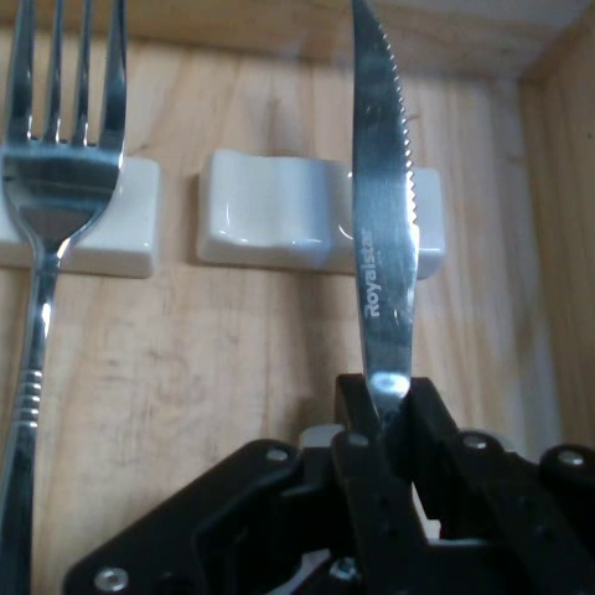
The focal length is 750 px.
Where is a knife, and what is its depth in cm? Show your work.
Location: (379, 187)
Edge pixels: (352, 218), (415, 213)
Size in pixels = √((415 − 352)² + (218 − 213)²) = 63 px
Real size ≈ 1.5 cm
Depth = focal length × real size / size in pixels = 750 × 1.5 / 63 = 17.9 cm
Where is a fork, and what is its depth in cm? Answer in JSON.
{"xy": [56, 161], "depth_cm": 20.7}
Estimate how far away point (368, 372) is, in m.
0.17
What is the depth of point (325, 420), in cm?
21.9
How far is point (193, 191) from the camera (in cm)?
24.0
